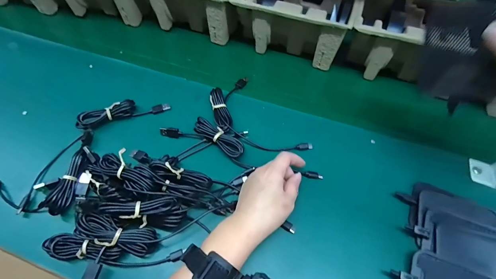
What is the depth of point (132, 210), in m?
0.289
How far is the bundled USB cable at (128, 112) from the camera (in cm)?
41.6
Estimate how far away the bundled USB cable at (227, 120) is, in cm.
41.6
